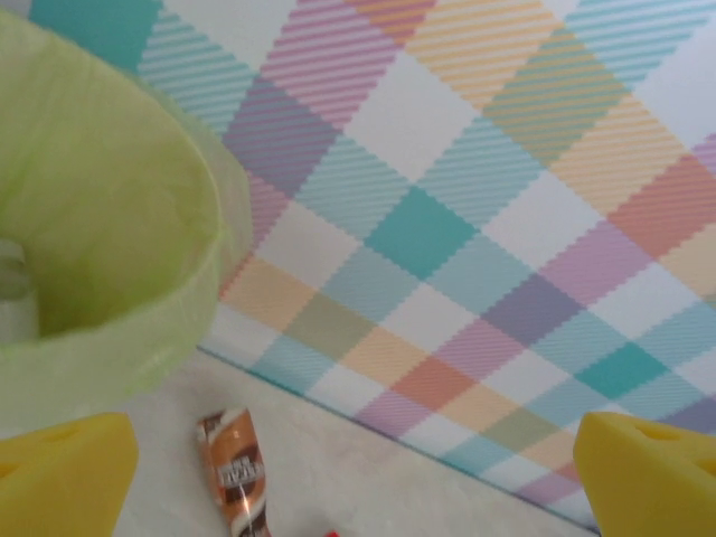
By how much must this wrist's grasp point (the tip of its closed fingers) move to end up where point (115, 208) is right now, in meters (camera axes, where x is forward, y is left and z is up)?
(0.265, 0.194, 0.085)

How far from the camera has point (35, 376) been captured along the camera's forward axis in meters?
0.172

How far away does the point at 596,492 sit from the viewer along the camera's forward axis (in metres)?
0.086

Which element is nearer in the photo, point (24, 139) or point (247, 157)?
point (24, 139)

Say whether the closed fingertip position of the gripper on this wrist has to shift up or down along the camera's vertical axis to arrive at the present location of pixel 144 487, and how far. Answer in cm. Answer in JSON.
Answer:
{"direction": "down", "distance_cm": 17.9}

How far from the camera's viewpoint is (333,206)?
1.475ft

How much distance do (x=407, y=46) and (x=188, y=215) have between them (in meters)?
0.220

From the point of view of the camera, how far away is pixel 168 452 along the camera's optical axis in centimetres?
46.4

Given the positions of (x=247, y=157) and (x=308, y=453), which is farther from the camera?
(x=308, y=453)

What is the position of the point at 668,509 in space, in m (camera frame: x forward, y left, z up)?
(0.068, -0.049, -0.037)

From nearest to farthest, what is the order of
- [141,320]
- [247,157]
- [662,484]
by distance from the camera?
[662,484] < [141,320] < [247,157]

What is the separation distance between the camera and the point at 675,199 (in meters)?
0.423

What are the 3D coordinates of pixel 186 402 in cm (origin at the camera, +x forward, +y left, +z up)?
(51.2, 19.4, -15.5)

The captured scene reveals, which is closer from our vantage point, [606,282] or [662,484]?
[662,484]

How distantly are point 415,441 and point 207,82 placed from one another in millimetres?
583

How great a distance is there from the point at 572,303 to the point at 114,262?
48.2 centimetres

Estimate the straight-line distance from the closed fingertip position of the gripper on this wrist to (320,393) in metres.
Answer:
0.561

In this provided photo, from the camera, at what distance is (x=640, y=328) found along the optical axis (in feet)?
1.729

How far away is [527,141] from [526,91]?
0.149ft

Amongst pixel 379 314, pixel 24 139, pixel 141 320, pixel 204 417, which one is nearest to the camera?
pixel 141 320

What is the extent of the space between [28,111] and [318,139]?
0.227m

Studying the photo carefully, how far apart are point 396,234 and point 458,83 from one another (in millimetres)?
160

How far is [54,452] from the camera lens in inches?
2.81

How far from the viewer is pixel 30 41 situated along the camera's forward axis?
0.983 feet

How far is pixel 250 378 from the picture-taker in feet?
1.929

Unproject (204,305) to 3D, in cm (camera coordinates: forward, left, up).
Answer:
(24.5, 8.2, -2.0)

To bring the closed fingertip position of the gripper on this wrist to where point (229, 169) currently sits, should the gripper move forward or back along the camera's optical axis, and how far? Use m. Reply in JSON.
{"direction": "forward", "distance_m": 0.221}
